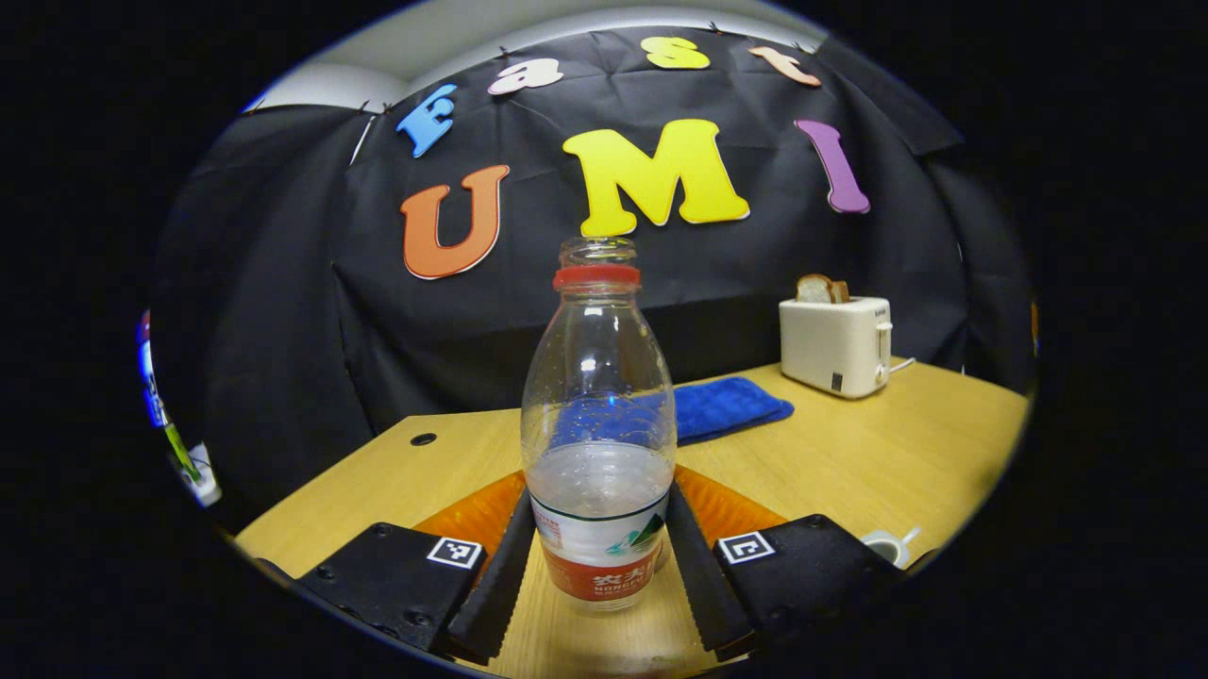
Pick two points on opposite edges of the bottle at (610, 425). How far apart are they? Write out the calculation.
True size ≈ 5.3 cm
Edge pixels: (521, 425), (675, 425)
Size in the image = 675 − 521 = 154 px
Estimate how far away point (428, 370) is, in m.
0.577
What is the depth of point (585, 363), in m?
0.092
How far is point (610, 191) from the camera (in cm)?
51.2
